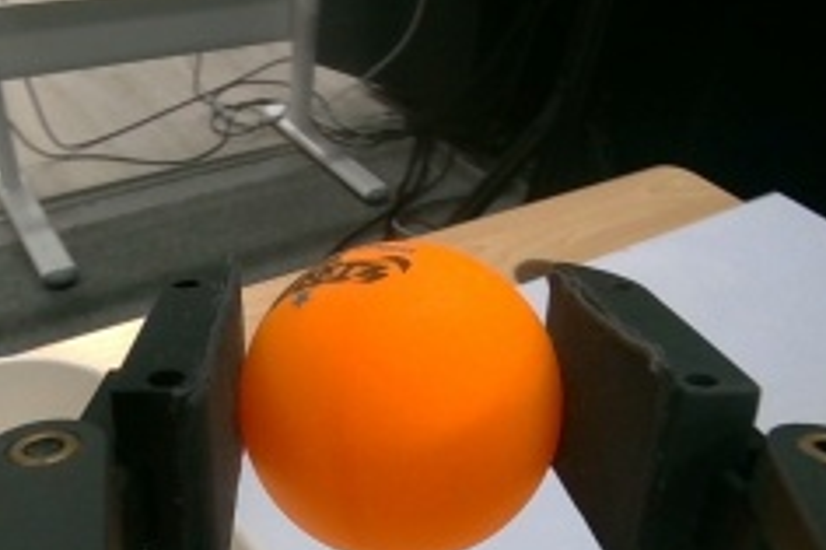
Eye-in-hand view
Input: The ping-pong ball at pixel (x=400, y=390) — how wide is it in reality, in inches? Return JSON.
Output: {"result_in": 1.8}
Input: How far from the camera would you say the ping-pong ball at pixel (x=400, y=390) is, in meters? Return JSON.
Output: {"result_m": 0.096}
